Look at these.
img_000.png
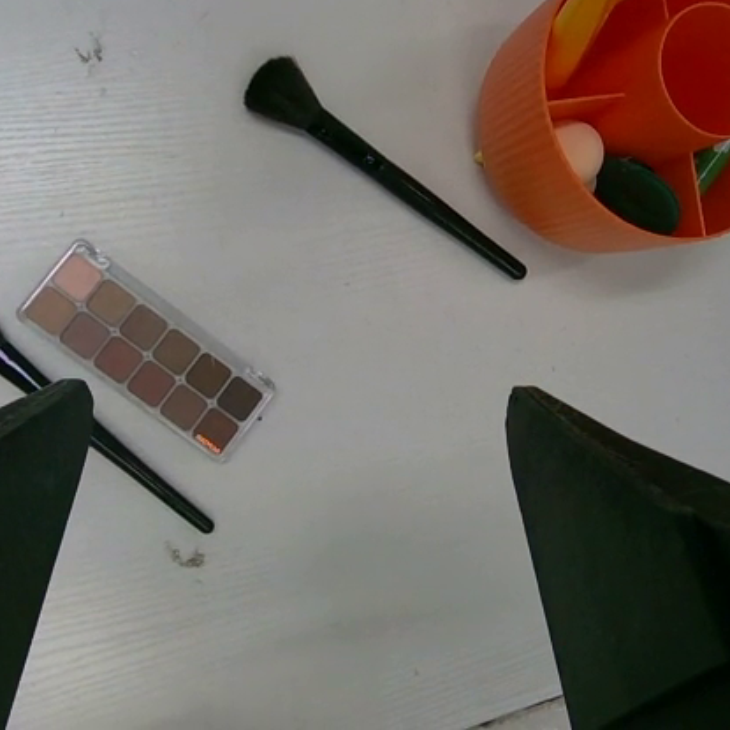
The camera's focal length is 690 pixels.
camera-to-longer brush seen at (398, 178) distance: 37.9 cm
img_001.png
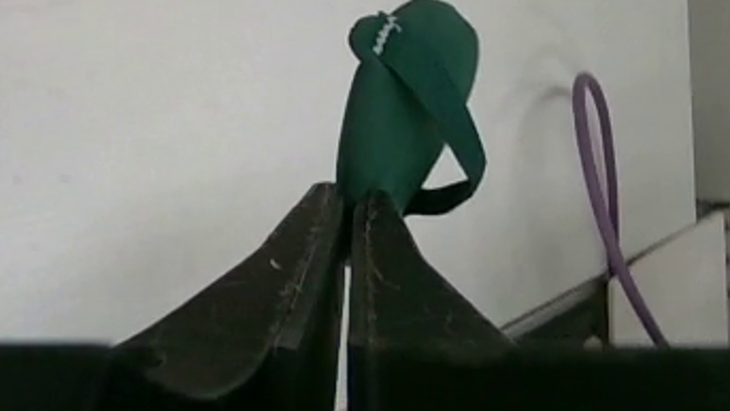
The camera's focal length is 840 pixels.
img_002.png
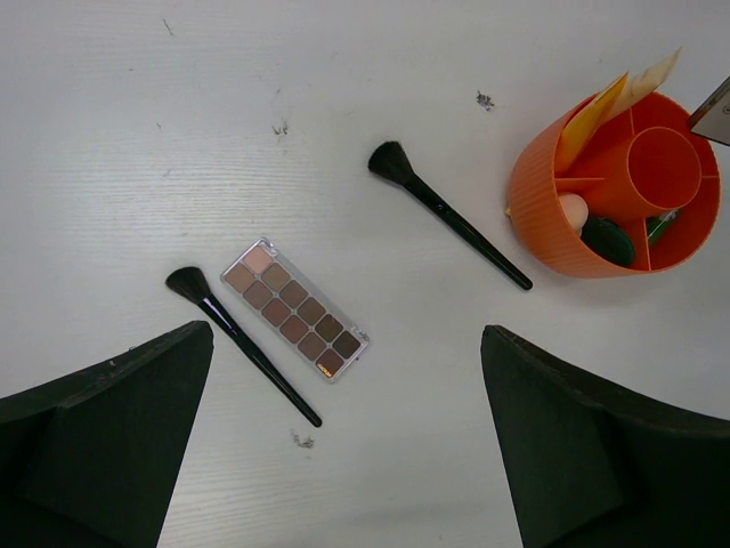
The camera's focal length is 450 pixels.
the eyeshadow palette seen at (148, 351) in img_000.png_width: 5.0 cm
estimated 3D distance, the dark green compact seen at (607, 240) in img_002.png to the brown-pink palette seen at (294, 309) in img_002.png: 25.7 cm
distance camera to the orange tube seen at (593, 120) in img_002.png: 31.6 cm
